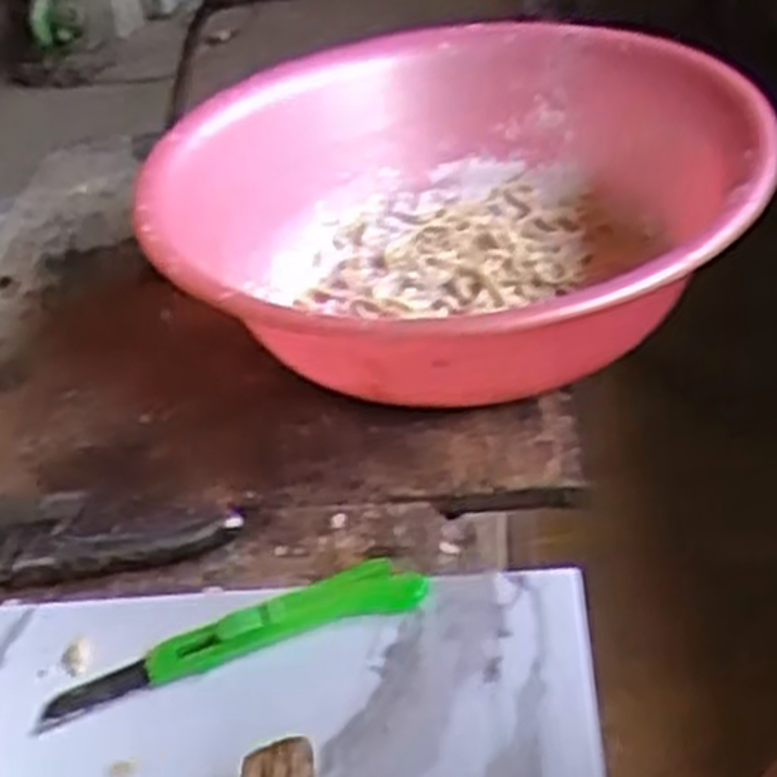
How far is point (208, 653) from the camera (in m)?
0.56
